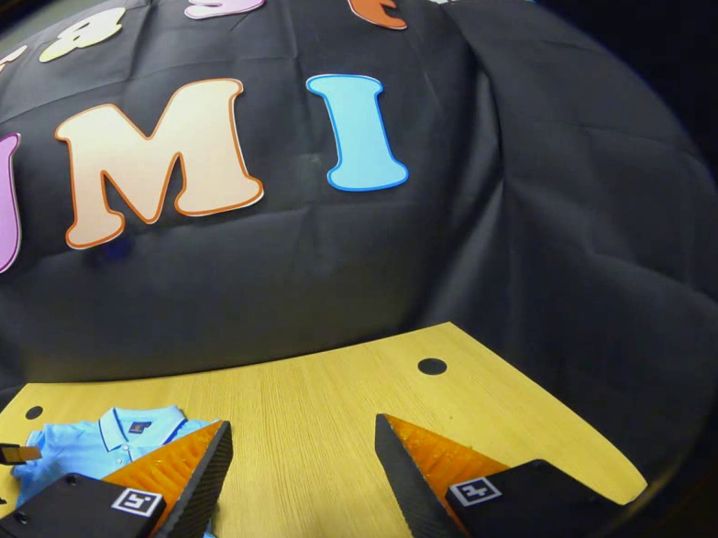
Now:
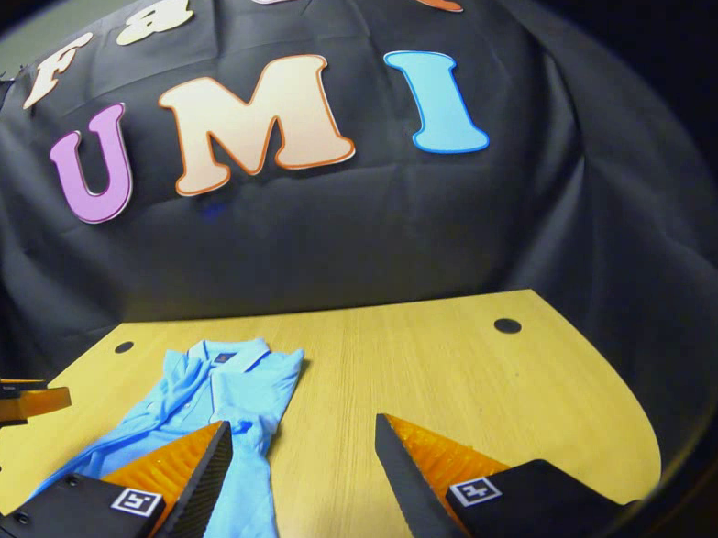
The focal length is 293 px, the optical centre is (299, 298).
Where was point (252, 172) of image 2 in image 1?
[149, 221]
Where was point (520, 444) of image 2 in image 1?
hidden
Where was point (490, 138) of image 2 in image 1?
[409, 171]
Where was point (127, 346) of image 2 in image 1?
[37, 412]
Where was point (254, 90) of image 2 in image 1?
[158, 121]
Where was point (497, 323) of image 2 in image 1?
[421, 365]
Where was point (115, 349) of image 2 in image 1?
[26, 414]
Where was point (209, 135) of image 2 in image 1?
[103, 175]
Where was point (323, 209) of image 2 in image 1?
[226, 259]
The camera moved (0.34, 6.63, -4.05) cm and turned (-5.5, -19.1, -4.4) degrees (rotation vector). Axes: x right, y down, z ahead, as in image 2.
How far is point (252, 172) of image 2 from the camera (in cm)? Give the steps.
In image 1: (149, 221)
Lens distortion: too large to triangulate
Estimated depth ~ 51.2 cm
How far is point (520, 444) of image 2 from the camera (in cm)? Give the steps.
In image 1: hidden, so can't triangulate
Estimated depth ~ 21.1 cm
